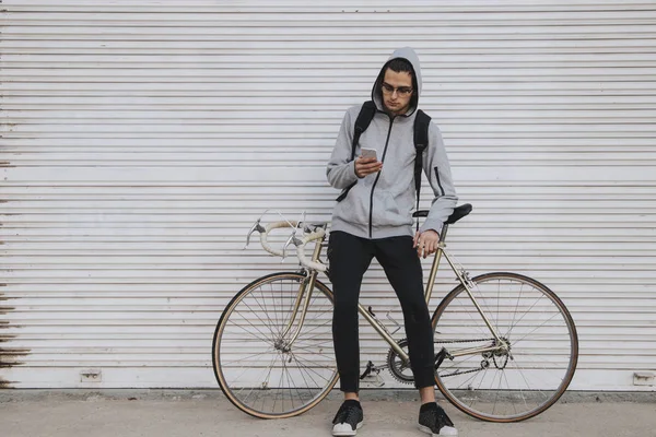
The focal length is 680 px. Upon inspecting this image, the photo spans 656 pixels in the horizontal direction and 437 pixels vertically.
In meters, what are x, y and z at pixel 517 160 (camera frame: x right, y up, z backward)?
(1.28, 0.40, -4.59)

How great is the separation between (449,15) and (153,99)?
6.78 ft

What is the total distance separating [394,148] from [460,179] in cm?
81

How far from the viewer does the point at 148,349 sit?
467cm

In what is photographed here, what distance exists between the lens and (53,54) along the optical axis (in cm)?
454

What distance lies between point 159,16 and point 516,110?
248 centimetres

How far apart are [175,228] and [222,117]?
2.70 ft

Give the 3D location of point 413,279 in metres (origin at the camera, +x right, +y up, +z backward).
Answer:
(0.51, -0.36, -4.02)

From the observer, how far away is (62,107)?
457 centimetres

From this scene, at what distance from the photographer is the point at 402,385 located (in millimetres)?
4691

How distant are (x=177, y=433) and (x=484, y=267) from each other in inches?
88.9

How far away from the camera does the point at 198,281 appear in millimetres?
4645

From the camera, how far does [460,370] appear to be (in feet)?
15.4

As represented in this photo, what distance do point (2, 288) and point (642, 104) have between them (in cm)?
450

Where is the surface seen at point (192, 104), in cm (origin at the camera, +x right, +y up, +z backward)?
(-91, 77, -457)

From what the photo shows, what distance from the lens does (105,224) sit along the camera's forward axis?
4.61 m

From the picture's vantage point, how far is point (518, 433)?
4098 mm

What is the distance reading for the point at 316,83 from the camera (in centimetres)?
457
